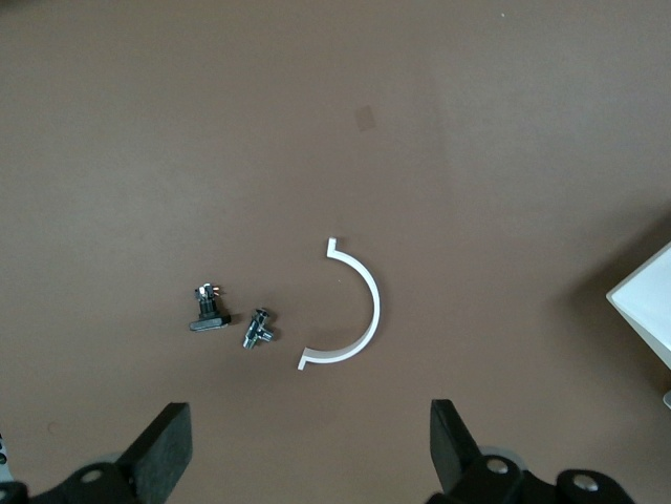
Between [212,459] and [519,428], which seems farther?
[212,459]

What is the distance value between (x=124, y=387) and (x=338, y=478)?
1.174 feet

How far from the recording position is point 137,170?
0.573 meters

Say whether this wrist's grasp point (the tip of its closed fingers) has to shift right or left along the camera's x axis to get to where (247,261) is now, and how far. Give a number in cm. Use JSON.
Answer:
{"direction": "left", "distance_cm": 11.9}

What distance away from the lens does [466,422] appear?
590 millimetres

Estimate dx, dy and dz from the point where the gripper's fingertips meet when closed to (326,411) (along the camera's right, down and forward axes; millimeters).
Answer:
(-8, 167, 439)

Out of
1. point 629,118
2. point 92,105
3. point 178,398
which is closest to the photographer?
point 629,118

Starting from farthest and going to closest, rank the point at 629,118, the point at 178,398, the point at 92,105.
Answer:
the point at 178,398
the point at 92,105
the point at 629,118

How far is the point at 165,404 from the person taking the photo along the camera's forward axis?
2.041 feet

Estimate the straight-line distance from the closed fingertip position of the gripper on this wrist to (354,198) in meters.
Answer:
0.416

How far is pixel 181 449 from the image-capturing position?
0.468ft

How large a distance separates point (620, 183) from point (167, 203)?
0.614m

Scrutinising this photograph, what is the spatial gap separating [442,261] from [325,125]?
24.4 cm

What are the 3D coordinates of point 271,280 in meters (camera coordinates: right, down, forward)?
(-0.097, 0.035, 0.581)

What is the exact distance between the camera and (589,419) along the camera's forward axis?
574mm

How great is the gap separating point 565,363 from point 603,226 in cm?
19.6

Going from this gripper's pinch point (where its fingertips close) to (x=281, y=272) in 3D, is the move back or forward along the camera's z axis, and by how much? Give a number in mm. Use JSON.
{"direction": "forward", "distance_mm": 414}

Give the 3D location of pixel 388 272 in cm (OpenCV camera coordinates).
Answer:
(6.9, 2.2, 56.6)

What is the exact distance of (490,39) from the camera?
1.681ft

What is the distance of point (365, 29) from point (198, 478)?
702mm

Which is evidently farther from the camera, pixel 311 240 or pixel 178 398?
pixel 178 398

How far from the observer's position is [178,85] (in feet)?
1.810

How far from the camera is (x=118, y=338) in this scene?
2.009 feet

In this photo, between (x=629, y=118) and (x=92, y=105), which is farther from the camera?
(x=92, y=105)

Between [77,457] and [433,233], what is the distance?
0.662 metres

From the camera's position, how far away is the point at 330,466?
2.024ft

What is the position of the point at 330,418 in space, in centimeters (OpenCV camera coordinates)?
(-1.2, 24.1, 60.5)
